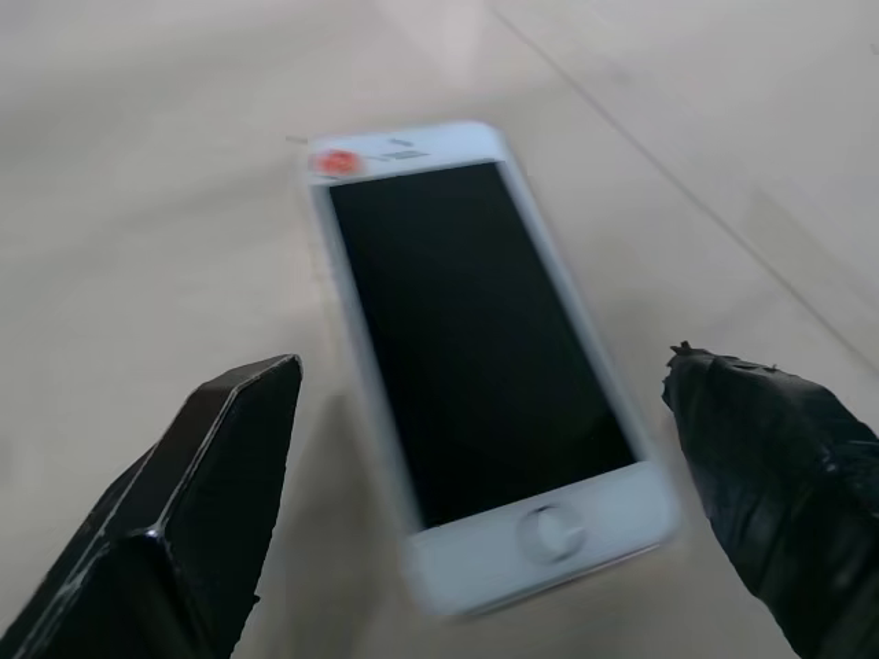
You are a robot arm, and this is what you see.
**Question:** 100 mm wide hole, the white smartphone pass or not
**Answer:** yes

**Question:** What's the distance to the white smartphone from the camera position?
**Answer:** 103 mm

